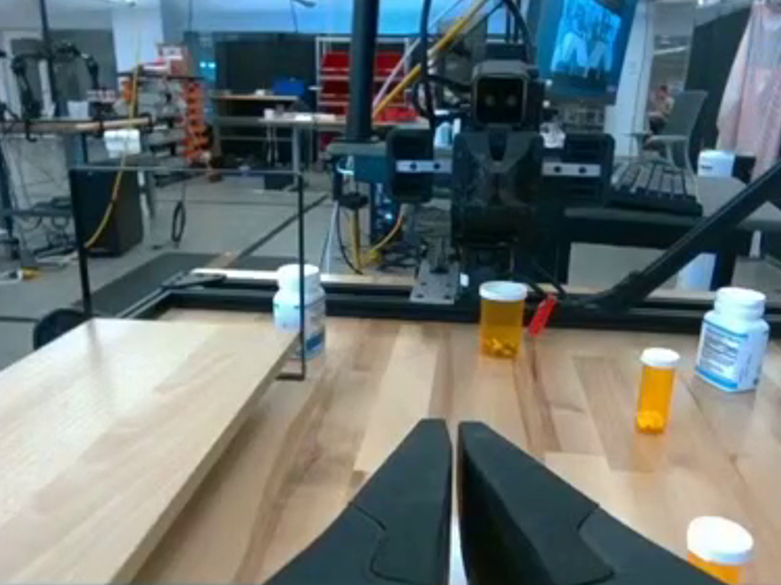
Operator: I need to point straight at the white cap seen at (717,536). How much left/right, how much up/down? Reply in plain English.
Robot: Move 14.6 centimeters right and 14.9 centimeters down to align with the white cap seen at (717,536).
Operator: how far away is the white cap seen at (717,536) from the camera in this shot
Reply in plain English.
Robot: Roughly 32.5 centimeters.
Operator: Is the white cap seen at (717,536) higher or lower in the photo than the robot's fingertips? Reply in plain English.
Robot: The white cap seen at (717,536) is lower in the photo.
